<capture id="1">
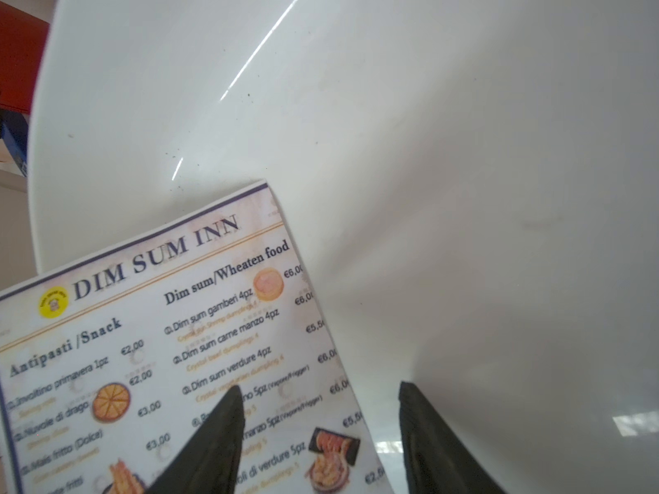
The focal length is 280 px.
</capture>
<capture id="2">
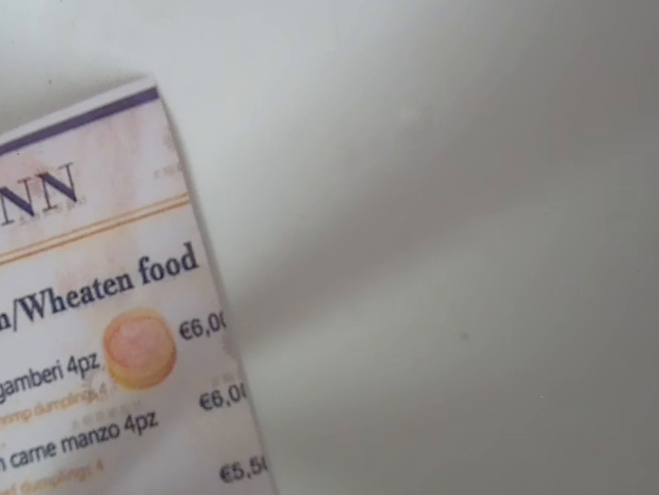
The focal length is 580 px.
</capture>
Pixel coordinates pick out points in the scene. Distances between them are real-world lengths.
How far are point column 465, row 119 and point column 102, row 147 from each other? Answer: approx. 6.3cm
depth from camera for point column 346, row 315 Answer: approx. 9.7cm
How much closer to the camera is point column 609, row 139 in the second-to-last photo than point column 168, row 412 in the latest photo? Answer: 2.7cm
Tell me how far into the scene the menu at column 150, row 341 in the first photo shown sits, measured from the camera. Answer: approx. 12.3cm
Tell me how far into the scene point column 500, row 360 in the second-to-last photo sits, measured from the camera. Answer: approx. 9.0cm
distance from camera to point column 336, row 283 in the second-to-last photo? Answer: approx. 12.2cm
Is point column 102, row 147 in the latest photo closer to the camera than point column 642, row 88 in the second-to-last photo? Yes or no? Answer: no
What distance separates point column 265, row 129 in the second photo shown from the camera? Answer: approx. 10.2cm
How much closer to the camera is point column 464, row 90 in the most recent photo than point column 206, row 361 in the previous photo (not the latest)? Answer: 3.6cm
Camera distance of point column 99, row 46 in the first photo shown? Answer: approx. 10.6cm
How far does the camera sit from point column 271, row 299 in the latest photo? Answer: approx. 10.3cm
